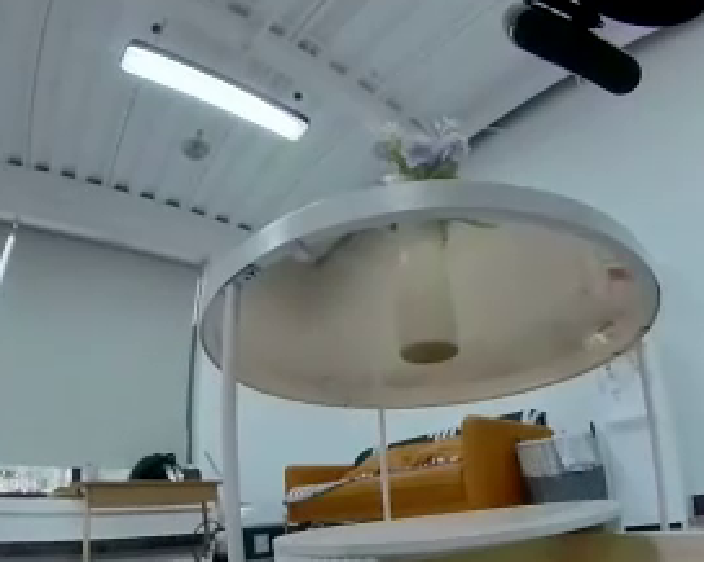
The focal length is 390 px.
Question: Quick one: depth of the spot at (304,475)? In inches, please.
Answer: 96.6 inches

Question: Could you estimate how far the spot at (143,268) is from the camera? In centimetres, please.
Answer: 351.3 centimetres

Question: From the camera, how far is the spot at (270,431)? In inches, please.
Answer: 132.0 inches

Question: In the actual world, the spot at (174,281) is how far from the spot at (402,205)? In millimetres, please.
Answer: 3687 millimetres

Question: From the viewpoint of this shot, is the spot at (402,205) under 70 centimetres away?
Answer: Yep

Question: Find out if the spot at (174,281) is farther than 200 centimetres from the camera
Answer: Yep

